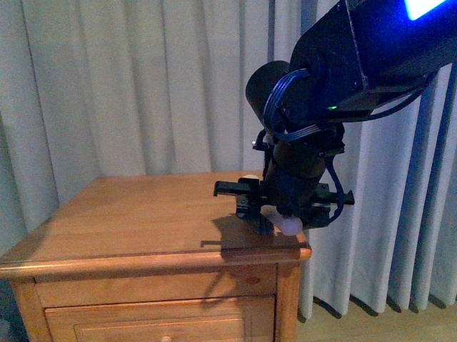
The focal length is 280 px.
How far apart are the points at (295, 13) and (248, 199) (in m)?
0.56
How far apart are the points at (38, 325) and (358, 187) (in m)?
0.83
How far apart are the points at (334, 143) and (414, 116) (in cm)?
65.5
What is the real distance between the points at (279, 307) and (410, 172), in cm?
58.1
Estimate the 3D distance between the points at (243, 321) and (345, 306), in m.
0.55
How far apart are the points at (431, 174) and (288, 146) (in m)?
0.79
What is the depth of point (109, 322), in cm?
47.4
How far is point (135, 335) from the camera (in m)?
0.47
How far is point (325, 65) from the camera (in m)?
0.19
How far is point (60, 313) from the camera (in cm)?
42.9
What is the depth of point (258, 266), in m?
0.45
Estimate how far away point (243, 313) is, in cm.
49.0
